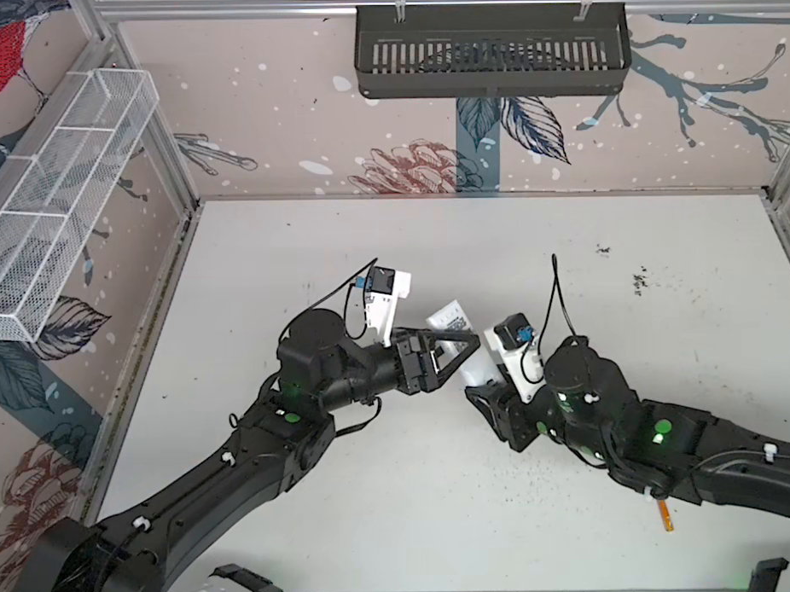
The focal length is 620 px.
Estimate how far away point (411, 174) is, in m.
1.268
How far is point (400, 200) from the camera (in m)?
1.282
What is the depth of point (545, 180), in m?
1.274
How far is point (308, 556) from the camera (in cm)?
81.8
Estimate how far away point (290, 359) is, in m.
0.617
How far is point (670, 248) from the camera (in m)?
1.156
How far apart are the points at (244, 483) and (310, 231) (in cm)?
71.6
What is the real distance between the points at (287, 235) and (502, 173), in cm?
44.5
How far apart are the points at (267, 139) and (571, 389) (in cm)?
85.5
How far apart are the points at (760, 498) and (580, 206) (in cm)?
80.4
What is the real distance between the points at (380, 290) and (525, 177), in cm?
62.9
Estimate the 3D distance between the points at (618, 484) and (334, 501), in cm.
44.4
